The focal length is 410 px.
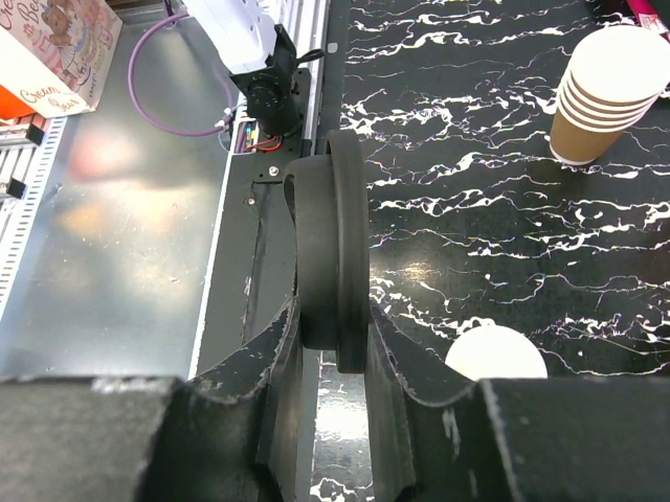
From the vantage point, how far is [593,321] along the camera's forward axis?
447mm

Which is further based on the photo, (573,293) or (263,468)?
(573,293)

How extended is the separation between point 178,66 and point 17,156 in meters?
0.333

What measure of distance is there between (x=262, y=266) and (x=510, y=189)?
336mm

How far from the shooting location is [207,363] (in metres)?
0.522

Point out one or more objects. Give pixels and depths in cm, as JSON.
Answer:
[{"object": "black lid", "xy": [340, 251], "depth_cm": 11.2}]

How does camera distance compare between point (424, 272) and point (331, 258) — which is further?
point (424, 272)

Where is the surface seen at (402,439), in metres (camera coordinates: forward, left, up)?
(0.062, -0.010, -0.028)

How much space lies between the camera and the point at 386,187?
0.554 m

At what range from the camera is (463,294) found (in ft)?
1.597

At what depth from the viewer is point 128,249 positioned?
60.8 centimetres

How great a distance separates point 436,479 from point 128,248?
0.645 metres

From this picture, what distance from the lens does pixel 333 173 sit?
12.0 centimetres

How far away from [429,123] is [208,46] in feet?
1.393

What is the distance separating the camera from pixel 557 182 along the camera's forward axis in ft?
1.661

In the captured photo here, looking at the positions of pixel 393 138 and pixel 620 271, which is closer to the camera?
pixel 620 271

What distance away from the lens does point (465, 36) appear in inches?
23.87

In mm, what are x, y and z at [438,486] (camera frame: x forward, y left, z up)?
(54, -13, -31)
